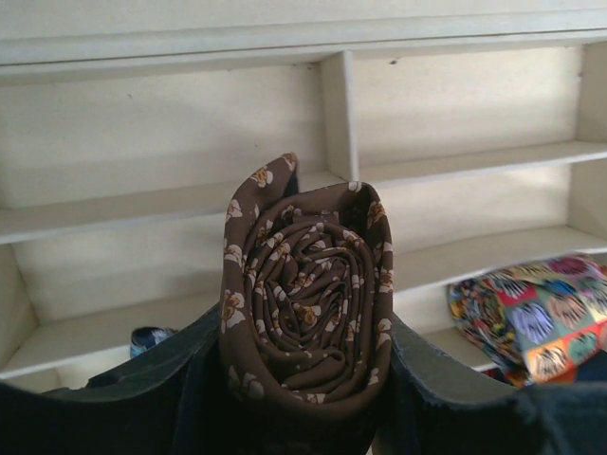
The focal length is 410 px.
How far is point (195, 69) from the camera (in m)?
0.18
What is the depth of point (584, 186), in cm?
25.5
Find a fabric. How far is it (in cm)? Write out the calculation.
Location: (542, 312)
Edges: (531, 262), (566, 371)
Size in the image = √((566 − 531)² + (371 − 262)²) = 114 px
Actual size ≈ 5.6 cm
Depth = focal length × actual size / size in the image = 410 × 5.6 / 114 = 20.1 cm
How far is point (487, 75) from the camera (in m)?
0.23
